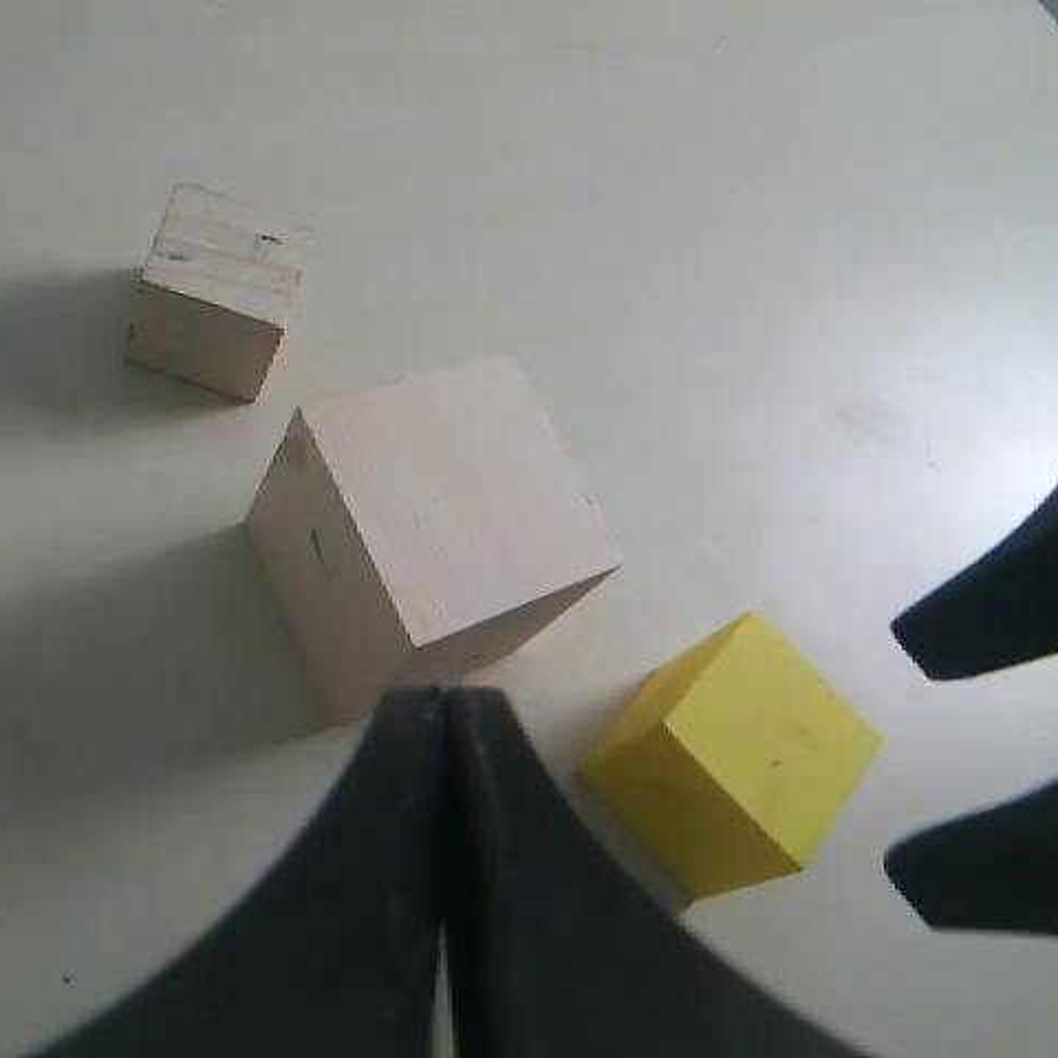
In standard pixel coordinates, does the small wooden cube near (219, 281) have a smaller x-coordinate than the wood cube near (426, 523)?
Answer:
yes
Explaining to a person looking back at the camera: is the yellow cube near (735, 761) on their left or right relative to the wood cube near (426, 523)?
Answer:
left
On a mirror-reversed display of this view, which side of the small wooden cube near (219, 281) would the yellow cube near (735, 761) show up on, left or right?
Answer:
left
Suppose the image is mirrored top-to-bottom; is the yellow cube near (735, 761) then positioned lower in it than the small wooden cube near (219, 281)?
Answer:
no
